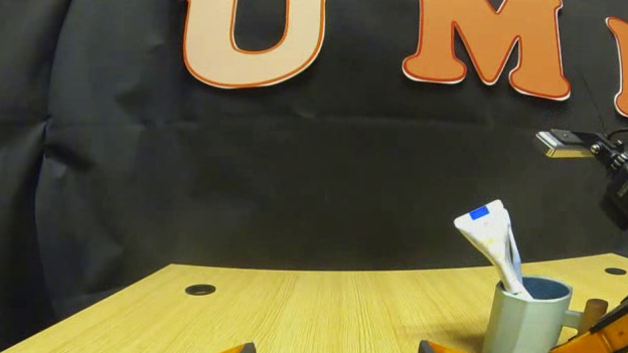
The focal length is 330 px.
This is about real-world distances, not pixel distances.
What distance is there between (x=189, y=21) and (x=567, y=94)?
79.1 cm

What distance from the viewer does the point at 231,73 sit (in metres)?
0.563

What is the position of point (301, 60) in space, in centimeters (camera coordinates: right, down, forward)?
(-2.5, -23.8, 54.9)

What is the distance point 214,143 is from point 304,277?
33.9 cm

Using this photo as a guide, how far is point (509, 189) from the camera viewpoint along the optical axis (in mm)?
556

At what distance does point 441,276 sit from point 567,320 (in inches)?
14.37

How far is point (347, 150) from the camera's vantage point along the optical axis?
1.885ft

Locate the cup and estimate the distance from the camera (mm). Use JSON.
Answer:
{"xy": [524, 329], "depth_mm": 224}

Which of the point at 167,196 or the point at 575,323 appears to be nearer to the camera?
the point at 575,323

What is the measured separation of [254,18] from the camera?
0.548 m

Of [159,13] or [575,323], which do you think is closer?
[575,323]

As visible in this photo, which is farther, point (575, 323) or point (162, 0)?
point (162, 0)

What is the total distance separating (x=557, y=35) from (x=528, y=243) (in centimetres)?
53.0

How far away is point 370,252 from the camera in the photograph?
23.67 inches

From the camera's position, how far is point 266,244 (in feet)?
2.023

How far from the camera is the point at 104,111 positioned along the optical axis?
1.736 feet

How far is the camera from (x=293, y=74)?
55.6cm

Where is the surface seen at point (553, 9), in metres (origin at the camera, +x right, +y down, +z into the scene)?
(0.511, -0.449, 0.473)
